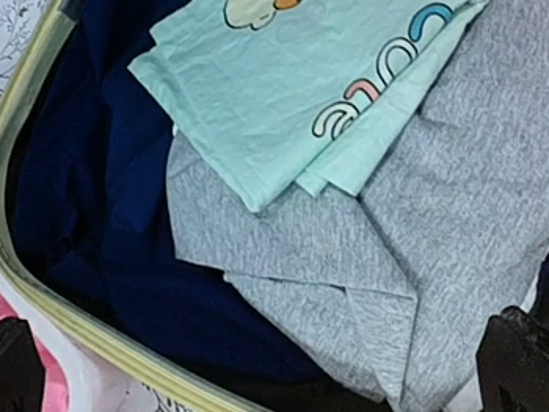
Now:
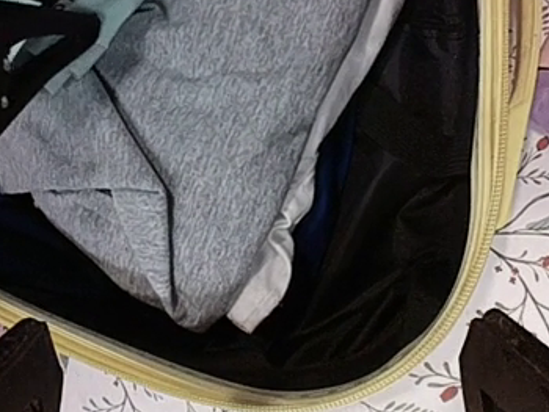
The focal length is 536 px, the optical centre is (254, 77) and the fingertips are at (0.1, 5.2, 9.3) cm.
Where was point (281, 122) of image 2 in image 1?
[538, 236]
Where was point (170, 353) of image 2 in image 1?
out of view
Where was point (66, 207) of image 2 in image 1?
[285, 296]
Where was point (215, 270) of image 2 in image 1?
[449, 371]
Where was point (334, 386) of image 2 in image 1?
out of view
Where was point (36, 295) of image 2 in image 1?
[232, 381]
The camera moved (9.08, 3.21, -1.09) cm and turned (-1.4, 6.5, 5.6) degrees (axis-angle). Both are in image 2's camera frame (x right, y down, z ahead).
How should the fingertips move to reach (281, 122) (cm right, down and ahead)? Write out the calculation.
Match in image 1: (538, 236)
Lens distortion: too large to triangulate
Estimated depth ≈ 22.2 cm
Right of the camera = (x - centre x) · depth / focal length = (281 - 254) · 22.2 / 536 = 1.1 cm
Down from the camera = (y - centre y) · depth / focal length = (122 - 77) · 22.2 / 536 = 1.9 cm
From the fingertips = (right, down, depth) - fingertips = (1.1, 1.9, 22.2) - (0.1, 5.2, 9.3) = (1.0, -3.3, 12.9) cm
Would the fingertips close on that exact spot? no
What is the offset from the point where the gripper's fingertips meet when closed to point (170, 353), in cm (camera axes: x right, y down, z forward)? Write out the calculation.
Match in image 1: out of view, so can't triangulate
Estimated depth ≈ 21.2 cm
Right of the camera ≈ -3.7 cm
Down from the camera ≈ 12.1 cm
From the fingertips = (right, down, depth) - fingertips = (-3.7, 12.1, 21.2) - (0.1, 5.2, 9.3) = (-3.8, 6.9, 11.9) cm
Would the fingertips close on that exact spot? no
